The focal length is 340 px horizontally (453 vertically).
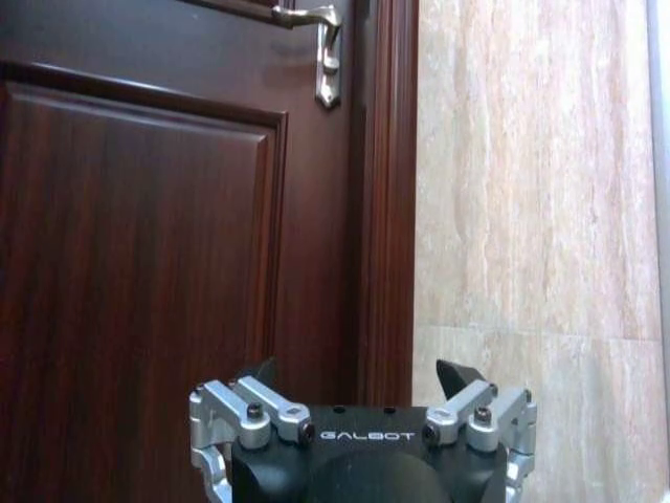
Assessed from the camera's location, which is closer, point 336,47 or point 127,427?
point 127,427

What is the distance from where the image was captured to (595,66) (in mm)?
634

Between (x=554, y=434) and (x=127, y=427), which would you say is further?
(x=554, y=434)

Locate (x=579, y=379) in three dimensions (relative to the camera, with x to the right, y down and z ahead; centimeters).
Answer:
(39.3, 15.2, 55.7)

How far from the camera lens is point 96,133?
52.1cm

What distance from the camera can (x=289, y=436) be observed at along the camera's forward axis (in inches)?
5.21

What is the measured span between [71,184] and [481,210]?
634mm

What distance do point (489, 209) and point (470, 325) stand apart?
0.15 m

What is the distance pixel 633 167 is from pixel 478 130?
324 mm

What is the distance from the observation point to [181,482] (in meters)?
0.51

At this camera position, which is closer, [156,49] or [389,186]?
[389,186]

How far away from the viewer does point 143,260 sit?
20.46 inches

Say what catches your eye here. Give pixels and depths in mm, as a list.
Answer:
- door (312, 335): 569 mm

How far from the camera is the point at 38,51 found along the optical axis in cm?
51.1

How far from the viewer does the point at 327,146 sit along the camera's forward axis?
0.60 metres

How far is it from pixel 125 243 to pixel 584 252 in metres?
0.76

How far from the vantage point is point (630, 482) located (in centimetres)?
55.7

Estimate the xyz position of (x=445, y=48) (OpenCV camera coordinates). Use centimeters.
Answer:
(17.4, -26.0, 56.5)
